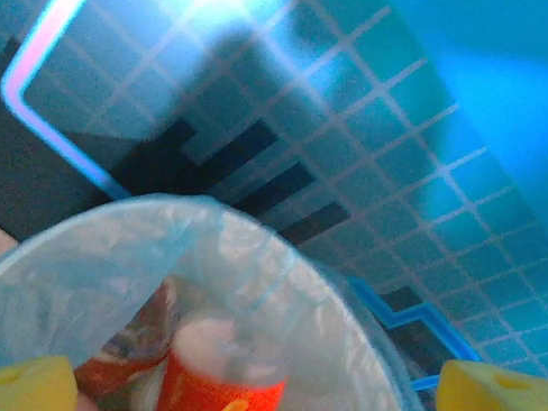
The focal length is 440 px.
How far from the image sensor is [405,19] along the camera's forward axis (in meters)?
0.254

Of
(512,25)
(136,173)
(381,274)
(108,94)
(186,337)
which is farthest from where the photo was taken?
(381,274)

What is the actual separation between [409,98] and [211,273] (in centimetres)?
16.6

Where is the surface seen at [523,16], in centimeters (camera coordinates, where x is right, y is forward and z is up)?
(13.3, 24.4, 10.1)

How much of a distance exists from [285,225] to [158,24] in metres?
0.177

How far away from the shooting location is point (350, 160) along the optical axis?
31.5cm

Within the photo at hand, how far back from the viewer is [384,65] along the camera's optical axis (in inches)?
10.69

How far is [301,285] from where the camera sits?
243 millimetres

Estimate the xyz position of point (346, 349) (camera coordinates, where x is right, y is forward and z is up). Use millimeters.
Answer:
(42, 251, -83)

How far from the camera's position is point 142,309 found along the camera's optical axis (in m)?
0.217

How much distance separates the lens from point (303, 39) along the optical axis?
26.9 centimetres

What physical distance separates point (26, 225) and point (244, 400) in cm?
33.2

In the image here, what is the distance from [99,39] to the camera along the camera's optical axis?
0.947 ft

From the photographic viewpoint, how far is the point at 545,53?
253 millimetres

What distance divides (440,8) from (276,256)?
0.163 meters

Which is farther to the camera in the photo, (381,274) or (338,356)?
(381,274)

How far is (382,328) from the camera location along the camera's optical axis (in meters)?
0.420

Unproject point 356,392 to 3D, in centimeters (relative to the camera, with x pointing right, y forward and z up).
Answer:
(4.7, 24.6, -10.6)

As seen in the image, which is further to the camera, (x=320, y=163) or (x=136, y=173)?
(x=136, y=173)

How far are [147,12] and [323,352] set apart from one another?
23.3cm

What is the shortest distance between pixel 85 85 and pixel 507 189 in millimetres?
306

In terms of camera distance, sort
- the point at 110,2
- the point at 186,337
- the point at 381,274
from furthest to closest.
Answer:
the point at 381,274 > the point at 110,2 > the point at 186,337

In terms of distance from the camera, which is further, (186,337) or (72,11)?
(72,11)
